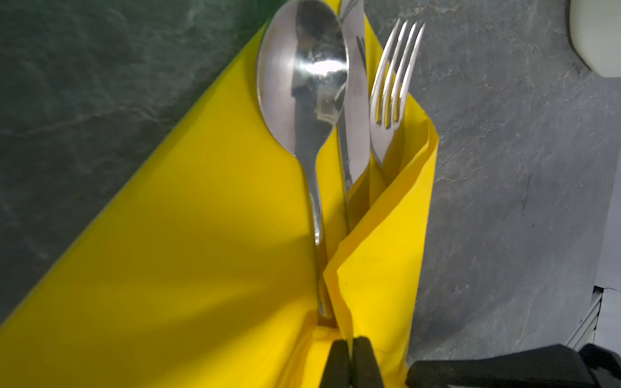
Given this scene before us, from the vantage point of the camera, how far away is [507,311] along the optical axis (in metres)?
0.241

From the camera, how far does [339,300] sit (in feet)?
0.372

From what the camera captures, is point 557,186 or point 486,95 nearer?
point 486,95

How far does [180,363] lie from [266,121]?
79 millimetres

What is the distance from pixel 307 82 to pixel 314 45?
11 millimetres

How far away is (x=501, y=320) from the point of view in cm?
23.7

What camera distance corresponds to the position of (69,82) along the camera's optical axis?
0.252 ft

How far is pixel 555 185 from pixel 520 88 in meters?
0.134

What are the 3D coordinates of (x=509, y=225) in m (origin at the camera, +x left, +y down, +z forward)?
(-0.167, 0.024, 0.216)

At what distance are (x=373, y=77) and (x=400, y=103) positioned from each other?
0.79 inches

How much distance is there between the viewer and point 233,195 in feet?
0.322

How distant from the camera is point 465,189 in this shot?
0.567 feet

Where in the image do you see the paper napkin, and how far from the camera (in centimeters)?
[198, 274], 9.6 centimeters

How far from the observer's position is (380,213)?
0.116 m

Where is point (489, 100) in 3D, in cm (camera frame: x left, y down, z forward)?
(-11.8, -5.7, 17.2)

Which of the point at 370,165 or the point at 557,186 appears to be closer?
the point at 370,165

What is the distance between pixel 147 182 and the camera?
0.086 meters

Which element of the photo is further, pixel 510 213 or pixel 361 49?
pixel 510 213
